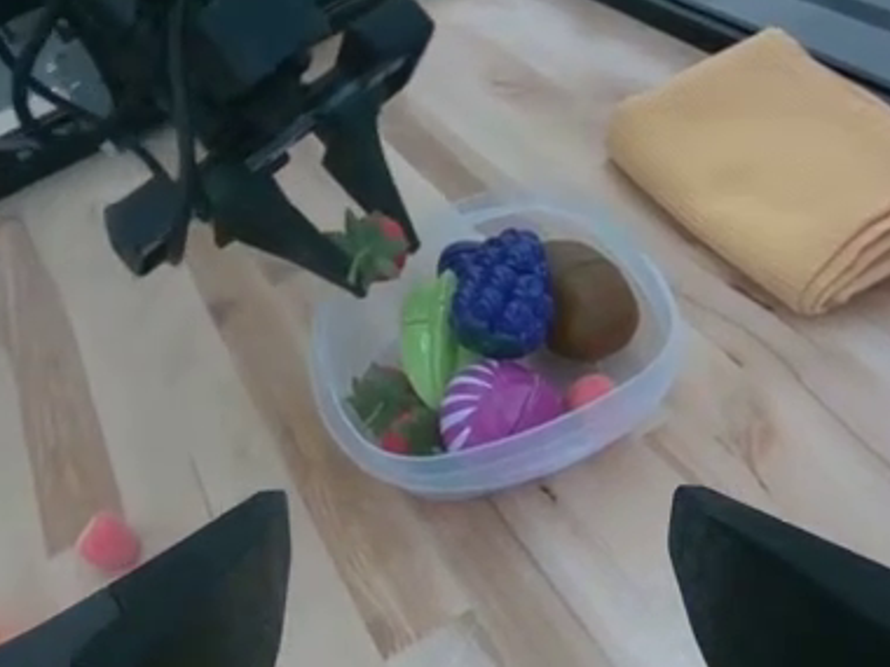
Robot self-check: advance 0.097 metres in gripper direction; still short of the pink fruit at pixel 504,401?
yep

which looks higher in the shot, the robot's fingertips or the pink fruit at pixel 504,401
The pink fruit at pixel 504,401 is higher in the shot.

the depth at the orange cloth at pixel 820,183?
About 0.401 metres from the camera.

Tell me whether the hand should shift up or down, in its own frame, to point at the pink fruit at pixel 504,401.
The gripper should go down.

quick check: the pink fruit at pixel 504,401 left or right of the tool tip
Pretty sure it's right.

